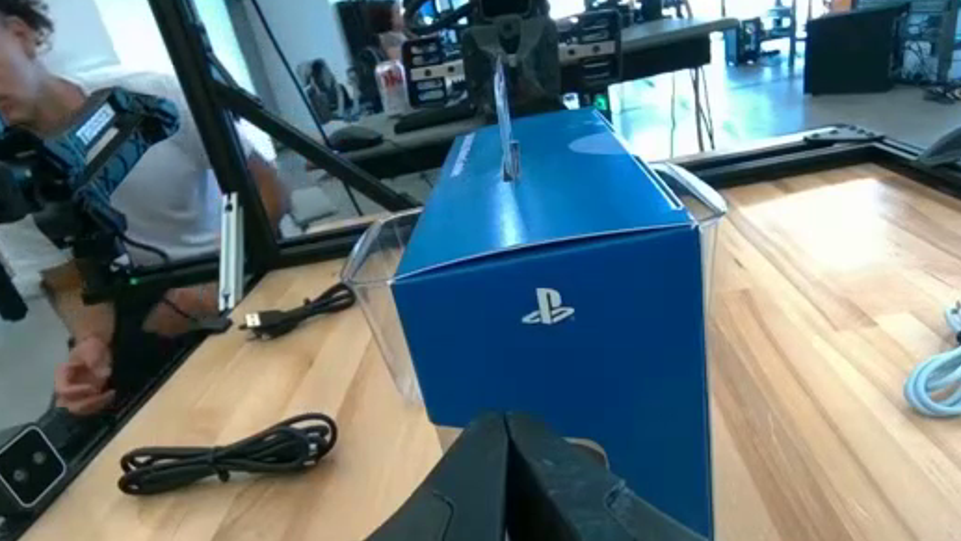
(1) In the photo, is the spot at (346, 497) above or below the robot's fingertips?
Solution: In the photo, the spot at (346, 497) is below the robot's fingertips.
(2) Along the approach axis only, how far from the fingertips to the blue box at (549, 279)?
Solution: About 23 mm, forward only.
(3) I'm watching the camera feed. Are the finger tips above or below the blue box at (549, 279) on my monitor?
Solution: In the image, the finger tips are below the blue box at (549, 279).
